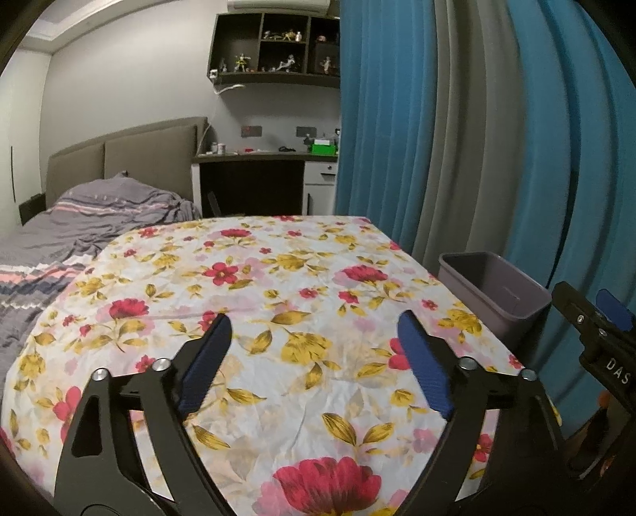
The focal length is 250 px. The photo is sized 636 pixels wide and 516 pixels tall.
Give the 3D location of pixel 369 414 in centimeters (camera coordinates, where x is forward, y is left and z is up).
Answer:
(19.7, -5.3, -15.9)

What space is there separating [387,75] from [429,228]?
671 mm

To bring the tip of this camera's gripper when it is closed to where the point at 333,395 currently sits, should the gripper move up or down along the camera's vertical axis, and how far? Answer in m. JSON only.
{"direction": "down", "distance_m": 0.112}

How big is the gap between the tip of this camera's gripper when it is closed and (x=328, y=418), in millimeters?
139

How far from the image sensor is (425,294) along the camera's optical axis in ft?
1.304

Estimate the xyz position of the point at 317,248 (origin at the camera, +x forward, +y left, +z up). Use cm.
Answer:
(54.4, -0.4, 1.0)

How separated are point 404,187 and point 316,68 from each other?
1.410 m

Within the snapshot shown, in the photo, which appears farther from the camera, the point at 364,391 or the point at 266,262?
the point at 266,262

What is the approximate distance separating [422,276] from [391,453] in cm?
36.5

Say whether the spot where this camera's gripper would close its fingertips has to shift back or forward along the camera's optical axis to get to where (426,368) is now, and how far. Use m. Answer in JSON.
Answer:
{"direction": "back", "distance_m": 0.053}

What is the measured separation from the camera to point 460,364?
69 mm

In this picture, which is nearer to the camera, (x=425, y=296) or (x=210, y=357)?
(x=210, y=357)

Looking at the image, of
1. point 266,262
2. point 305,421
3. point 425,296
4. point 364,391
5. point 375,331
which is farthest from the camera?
point 266,262

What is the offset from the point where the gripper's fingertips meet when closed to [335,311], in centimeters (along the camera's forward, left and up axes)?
(21.8, -3.0, -5.1)

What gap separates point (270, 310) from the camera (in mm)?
338

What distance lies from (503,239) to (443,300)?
299mm

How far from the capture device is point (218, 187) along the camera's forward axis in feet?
5.354

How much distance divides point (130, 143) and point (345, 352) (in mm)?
2061

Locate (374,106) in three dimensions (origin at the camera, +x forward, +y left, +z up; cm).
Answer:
(92.5, -26.4, 66.4)

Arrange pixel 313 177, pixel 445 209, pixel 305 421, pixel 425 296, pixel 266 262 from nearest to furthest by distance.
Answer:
pixel 305 421 → pixel 425 296 → pixel 266 262 → pixel 445 209 → pixel 313 177

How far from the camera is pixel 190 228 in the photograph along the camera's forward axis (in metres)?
0.622

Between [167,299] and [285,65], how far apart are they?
1.827 metres

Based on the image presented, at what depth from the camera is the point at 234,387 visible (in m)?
0.215

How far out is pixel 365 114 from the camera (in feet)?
3.286

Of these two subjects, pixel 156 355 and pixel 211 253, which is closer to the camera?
pixel 156 355

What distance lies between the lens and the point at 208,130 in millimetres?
1637

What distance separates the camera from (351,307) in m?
0.357
